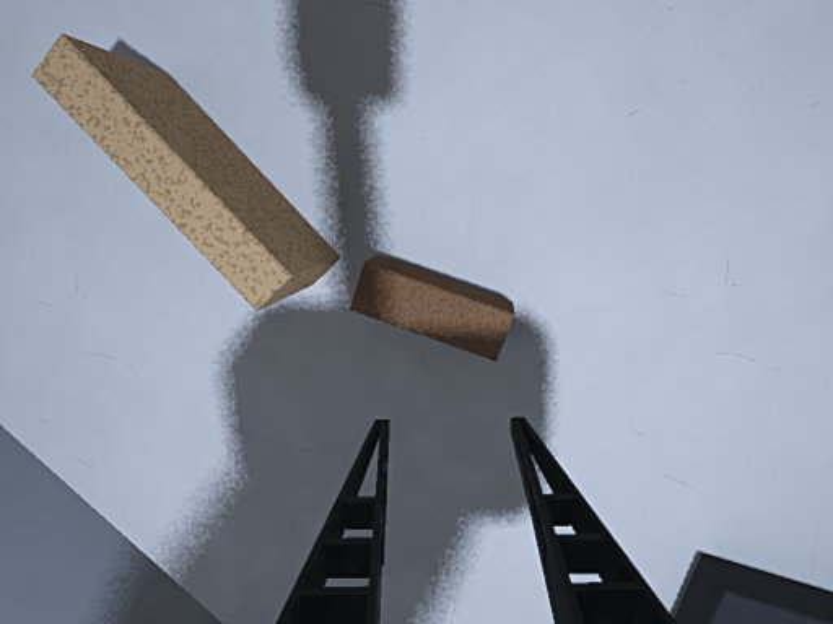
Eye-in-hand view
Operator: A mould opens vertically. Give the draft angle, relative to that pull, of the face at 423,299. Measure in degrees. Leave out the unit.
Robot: 90
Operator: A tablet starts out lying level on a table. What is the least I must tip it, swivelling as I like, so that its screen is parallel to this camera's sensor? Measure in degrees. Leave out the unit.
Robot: 14
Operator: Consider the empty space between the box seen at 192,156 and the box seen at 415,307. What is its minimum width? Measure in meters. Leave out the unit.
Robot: 0.014
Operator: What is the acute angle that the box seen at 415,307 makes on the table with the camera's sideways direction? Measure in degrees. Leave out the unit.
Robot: 18
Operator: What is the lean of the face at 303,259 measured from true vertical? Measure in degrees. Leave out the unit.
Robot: 0
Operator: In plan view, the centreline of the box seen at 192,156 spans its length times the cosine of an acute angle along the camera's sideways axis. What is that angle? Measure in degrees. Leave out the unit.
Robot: 47
